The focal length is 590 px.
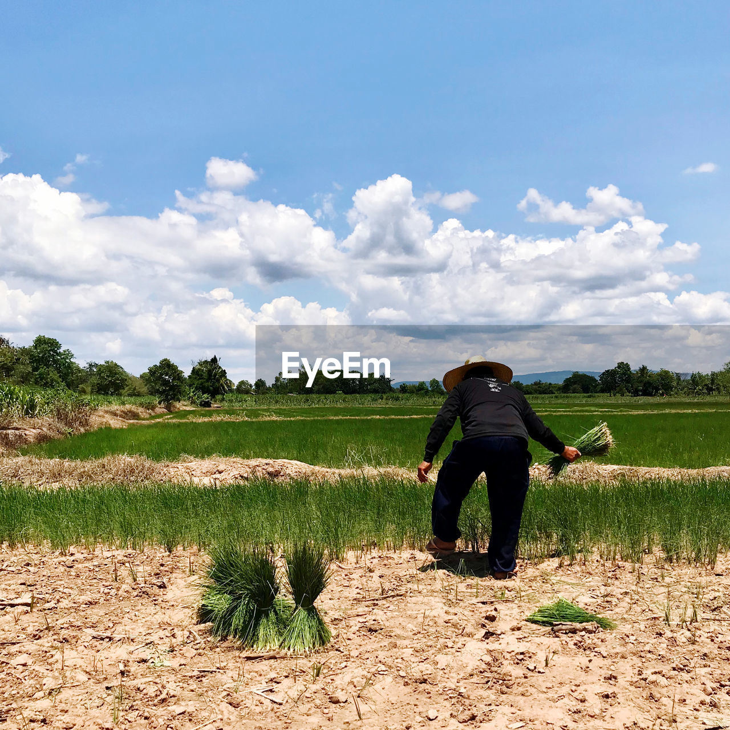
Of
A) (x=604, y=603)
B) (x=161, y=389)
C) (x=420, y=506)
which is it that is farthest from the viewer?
(x=161, y=389)

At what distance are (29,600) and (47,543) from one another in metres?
2.43

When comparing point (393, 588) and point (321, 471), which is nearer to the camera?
point (393, 588)

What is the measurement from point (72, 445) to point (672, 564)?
18.2 metres

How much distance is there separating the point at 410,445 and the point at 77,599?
44.2 feet

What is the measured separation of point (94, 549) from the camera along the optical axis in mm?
6953

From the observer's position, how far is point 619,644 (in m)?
3.97

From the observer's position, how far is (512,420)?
18.0 feet

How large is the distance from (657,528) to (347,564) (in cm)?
357

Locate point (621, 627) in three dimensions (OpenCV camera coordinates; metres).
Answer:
(1.85, 1.89, 4.25)

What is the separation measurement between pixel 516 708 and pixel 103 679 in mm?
2517

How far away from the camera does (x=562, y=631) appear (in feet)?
13.8

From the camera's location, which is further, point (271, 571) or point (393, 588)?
point (393, 588)

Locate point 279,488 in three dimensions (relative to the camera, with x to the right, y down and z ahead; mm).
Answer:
(-1397, 2010, 9625)

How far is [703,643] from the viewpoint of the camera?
4.01 meters

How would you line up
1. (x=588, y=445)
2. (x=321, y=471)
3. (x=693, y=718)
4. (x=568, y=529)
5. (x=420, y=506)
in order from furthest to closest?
(x=321, y=471), (x=588, y=445), (x=420, y=506), (x=568, y=529), (x=693, y=718)

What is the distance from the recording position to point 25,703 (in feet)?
11.3

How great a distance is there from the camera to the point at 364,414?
47.3m

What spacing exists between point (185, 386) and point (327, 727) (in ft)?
224

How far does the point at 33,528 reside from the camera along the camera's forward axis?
754 cm

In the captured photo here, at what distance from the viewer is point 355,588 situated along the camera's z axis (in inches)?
208

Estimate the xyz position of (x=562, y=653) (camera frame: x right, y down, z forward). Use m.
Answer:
(1.29, 1.89, 3.88)
